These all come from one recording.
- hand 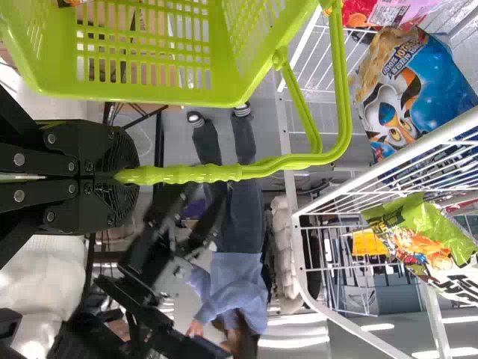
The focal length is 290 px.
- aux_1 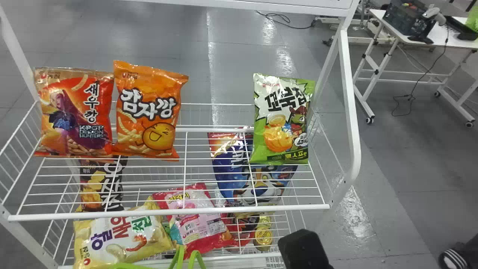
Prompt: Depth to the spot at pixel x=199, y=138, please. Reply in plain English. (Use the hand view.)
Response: The spot at pixel x=199, y=138 appears at a camera distance of 1957 millimetres.

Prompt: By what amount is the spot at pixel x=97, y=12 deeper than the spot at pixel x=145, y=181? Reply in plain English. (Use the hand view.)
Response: Subtracting the depth of the spot at pixel x=145, y=181 from that of the spot at pixel x=97, y=12 gives 152 millimetres.

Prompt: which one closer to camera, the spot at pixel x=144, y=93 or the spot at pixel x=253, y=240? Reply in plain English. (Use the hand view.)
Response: Between the spot at pixel x=144, y=93 and the spot at pixel x=253, y=240, the one closer to the camera is the spot at pixel x=144, y=93.

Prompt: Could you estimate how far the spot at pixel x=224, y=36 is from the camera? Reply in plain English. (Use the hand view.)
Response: In camera coordinates, the spot at pixel x=224, y=36 has a depth of 353 millimetres.

